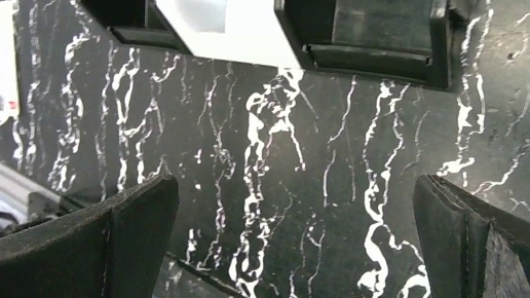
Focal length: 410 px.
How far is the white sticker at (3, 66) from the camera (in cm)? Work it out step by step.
True size: about 18.1 cm
Edge pixels: (3, 1), (3, 118)
Size in the image = 118 - 1 = 117 px
Depth = focal length * true size / size in the image = 410 * 18.1 / 117 = 63.4 cm
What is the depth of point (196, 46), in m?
0.374
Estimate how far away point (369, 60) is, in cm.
29.4
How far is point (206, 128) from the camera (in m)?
0.432
